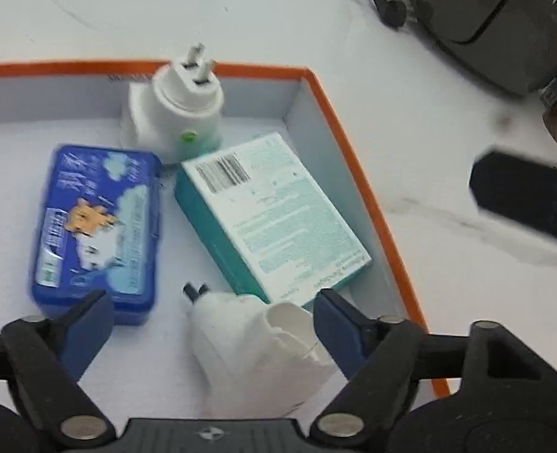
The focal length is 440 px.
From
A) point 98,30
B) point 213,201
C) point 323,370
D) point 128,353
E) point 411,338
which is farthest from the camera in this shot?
point 98,30

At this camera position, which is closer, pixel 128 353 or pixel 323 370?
pixel 323 370

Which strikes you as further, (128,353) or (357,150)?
(357,150)

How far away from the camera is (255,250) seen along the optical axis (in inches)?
8.56

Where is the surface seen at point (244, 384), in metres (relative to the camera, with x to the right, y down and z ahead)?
(-0.013, 0.066, 0.174)

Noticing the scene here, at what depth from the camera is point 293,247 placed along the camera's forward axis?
0.226m

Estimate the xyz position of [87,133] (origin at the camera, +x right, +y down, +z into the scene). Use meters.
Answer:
(-0.119, -0.058, 0.251)

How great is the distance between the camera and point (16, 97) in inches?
8.61

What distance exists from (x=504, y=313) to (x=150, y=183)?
27.9cm

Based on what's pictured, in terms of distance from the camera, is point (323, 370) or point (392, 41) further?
point (392, 41)

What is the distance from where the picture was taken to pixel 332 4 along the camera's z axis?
460 mm

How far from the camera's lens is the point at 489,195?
108 mm

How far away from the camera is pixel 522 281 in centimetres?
33.7

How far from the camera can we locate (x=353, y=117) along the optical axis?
0.358 meters

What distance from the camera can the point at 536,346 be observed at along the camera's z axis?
0.307m

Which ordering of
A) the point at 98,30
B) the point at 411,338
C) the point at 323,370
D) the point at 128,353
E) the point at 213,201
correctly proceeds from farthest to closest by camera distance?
the point at 98,30 → the point at 213,201 → the point at 128,353 → the point at 323,370 → the point at 411,338

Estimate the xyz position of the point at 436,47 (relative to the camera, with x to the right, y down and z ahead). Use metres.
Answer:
(0.210, -0.223, 0.503)

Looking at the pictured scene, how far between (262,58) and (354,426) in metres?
0.342

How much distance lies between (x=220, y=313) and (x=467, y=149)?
0.321m

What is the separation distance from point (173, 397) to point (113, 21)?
11.71 inches

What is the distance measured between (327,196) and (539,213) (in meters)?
0.191

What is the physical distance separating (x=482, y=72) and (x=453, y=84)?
0.055 meters

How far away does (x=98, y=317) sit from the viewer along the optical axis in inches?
4.75
